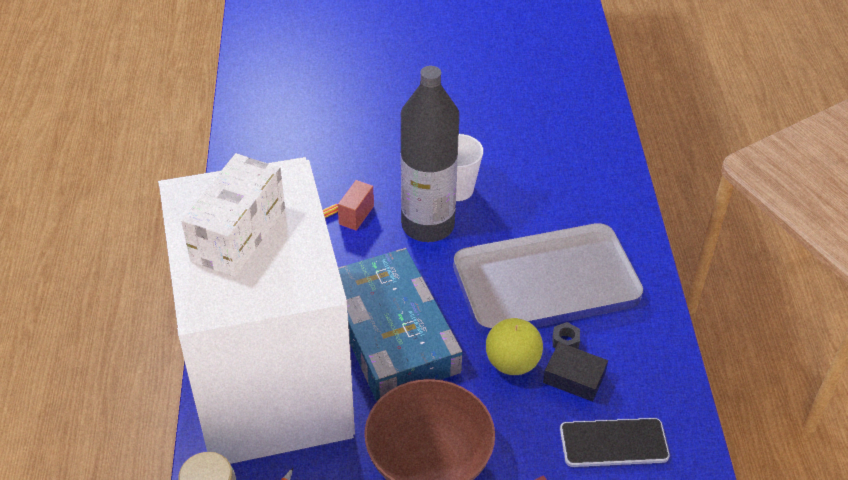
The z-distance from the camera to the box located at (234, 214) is 4 ft.
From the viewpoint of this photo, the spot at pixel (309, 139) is 6 ft away.
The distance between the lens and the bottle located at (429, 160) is 5 ft.
